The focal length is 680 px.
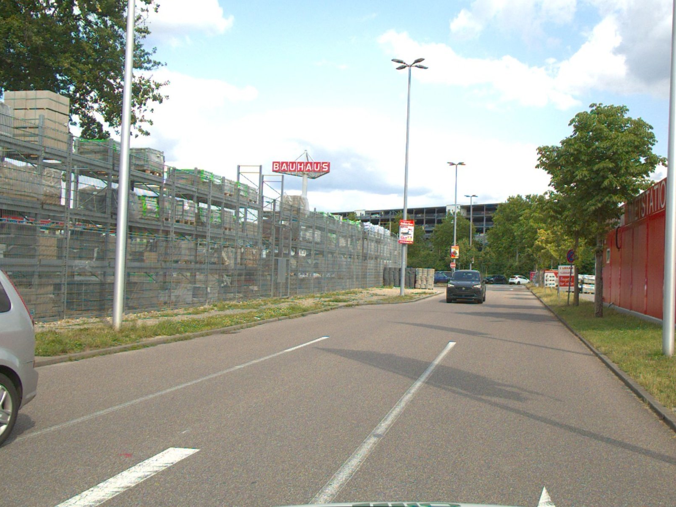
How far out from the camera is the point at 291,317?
2180 cm

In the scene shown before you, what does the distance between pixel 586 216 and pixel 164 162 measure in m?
14.3

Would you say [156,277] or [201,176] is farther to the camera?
[201,176]

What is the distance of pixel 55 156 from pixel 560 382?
12.6 metres

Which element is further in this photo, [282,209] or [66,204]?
[282,209]

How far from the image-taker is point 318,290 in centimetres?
3662

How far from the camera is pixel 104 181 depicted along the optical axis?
1757 centimetres

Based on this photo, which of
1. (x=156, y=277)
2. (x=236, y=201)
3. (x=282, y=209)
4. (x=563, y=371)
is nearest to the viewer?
(x=563, y=371)

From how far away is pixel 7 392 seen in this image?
576 centimetres

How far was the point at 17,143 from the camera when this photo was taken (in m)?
16.4

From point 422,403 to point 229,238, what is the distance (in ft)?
58.8

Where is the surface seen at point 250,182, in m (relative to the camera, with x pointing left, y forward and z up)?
(3.77, 29.68, 2.94)

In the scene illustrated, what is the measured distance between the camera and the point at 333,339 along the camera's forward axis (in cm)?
1497

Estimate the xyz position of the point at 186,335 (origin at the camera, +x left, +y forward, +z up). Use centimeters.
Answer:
(330, 1505, -170)

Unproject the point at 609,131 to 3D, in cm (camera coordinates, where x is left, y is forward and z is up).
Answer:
(-844, 2085, 363)

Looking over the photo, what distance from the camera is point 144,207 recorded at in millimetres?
20632

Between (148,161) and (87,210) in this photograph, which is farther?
(148,161)

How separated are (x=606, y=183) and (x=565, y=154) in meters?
1.81

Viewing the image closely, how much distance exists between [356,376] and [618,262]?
17.8 m

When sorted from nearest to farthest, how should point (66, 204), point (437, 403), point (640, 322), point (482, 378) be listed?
point (437, 403) < point (482, 378) < point (66, 204) < point (640, 322)

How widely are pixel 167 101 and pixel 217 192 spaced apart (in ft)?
14.9

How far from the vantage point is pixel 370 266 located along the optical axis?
50376 mm

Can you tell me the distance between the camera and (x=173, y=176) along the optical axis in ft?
68.5
